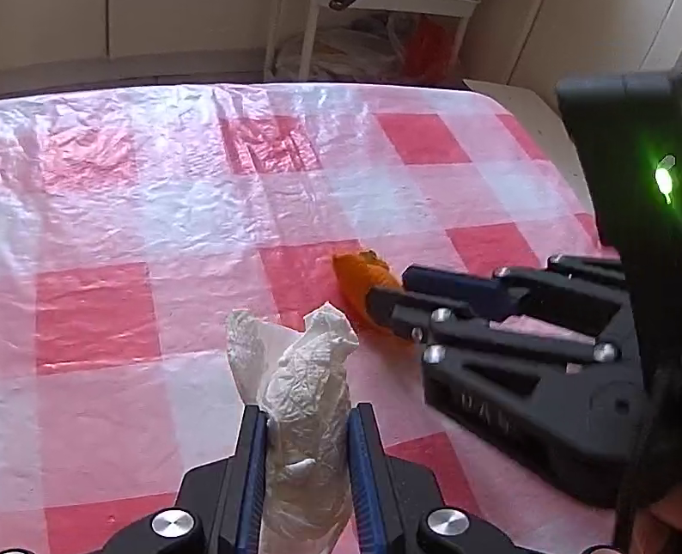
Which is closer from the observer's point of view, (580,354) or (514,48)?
(580,354)

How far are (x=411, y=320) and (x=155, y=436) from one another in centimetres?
10.5

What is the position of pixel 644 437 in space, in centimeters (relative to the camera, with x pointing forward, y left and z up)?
(10.1, -6.9, -3.5)

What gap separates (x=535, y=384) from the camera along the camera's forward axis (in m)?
0.137

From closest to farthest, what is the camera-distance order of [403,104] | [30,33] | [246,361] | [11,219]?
[246,361] < [11,219] < [403,104] < [30,33]

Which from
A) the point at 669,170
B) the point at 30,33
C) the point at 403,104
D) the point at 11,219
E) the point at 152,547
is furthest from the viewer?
the point at 30,33

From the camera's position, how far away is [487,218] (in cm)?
31.0

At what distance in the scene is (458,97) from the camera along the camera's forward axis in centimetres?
39.9

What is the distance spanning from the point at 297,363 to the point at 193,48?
107.4 centimetres

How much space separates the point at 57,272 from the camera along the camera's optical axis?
0.217 m

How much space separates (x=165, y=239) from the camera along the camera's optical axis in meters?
0.245

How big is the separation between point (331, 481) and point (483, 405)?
0.156ft

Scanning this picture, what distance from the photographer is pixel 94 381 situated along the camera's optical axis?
18.9cm

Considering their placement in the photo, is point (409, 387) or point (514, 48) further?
point (514, 48)

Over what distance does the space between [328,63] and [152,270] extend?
87.4 cm

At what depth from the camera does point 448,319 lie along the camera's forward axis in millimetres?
181

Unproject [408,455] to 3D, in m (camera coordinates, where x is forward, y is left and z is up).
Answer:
(0.200, -0.027, -0.070)

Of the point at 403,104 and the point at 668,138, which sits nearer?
the point at 668,138

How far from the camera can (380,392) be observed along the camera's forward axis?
21.7 centimetres

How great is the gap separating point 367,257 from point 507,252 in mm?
102

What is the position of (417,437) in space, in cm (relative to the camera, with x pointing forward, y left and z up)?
(20.7, -3.1, -6.5)

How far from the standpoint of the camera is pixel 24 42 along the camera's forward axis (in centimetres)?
85.4

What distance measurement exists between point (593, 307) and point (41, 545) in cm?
21.6
